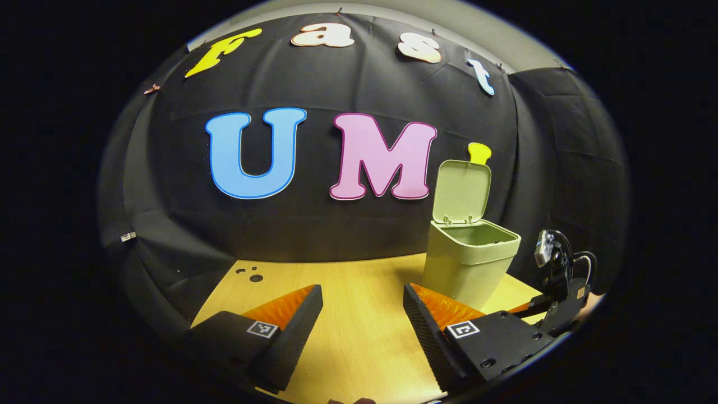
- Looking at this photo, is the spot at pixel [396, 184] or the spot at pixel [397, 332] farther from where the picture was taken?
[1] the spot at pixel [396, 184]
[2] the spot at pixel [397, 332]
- [1]
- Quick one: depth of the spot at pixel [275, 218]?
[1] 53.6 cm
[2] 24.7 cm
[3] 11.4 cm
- [1]
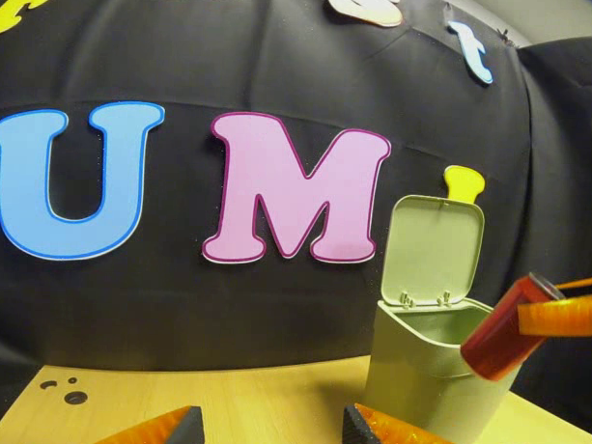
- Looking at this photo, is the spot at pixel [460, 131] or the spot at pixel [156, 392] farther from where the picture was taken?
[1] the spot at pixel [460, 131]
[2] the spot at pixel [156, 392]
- [1]
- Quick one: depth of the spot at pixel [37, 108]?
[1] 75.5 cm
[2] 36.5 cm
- [2]
